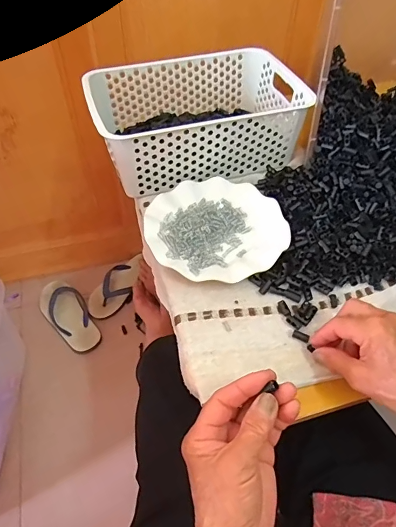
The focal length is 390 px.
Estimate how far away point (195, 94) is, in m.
0.564
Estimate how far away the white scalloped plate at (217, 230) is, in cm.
52.4
